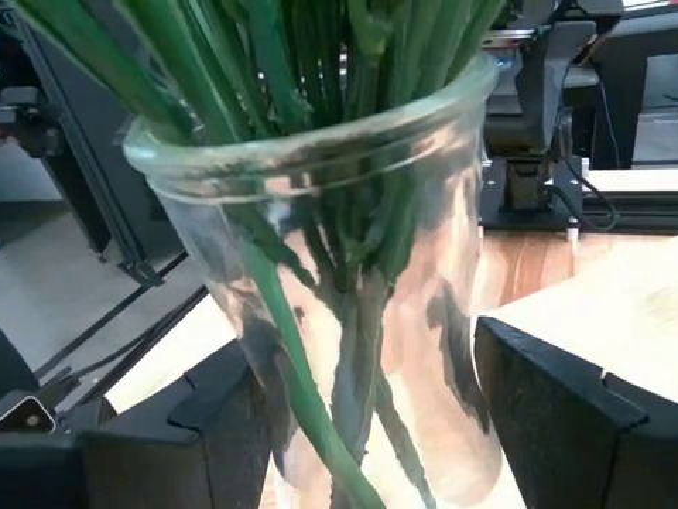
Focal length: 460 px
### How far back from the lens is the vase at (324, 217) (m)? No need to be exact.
0.07 meters

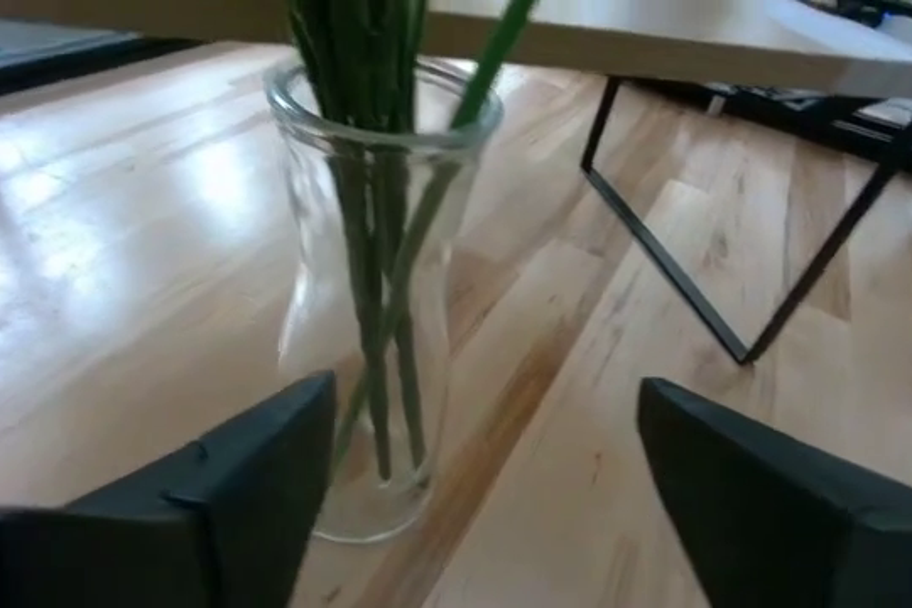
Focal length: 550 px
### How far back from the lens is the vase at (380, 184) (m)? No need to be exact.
0.11 meters

